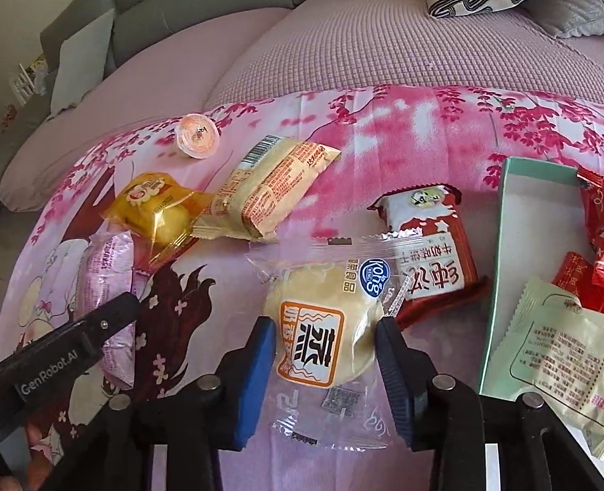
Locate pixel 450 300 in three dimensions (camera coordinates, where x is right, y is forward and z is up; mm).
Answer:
(70, 131, -26)

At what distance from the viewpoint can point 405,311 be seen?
13.7 centimetres

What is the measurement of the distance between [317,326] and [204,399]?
5.5cm

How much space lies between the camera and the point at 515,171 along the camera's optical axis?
0.148 m

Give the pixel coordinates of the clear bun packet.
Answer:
(323, 331)

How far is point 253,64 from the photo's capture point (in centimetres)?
38.2

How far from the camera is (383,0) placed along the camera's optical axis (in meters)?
0.382

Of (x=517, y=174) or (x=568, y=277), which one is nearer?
(x=568, y=277)

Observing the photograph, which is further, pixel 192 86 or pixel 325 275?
pixel 192 86

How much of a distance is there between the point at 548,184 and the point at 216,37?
71.8cm

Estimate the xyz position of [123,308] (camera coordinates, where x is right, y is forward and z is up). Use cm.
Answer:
(-11.0, 16.3, -3.8)

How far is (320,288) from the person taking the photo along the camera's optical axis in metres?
0.121

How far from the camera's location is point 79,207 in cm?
31.1

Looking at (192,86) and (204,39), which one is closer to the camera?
(192,86)

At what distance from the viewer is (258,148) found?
8.11 inches

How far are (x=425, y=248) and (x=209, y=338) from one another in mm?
136

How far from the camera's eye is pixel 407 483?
0.106 metres

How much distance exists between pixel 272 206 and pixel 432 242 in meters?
0.097
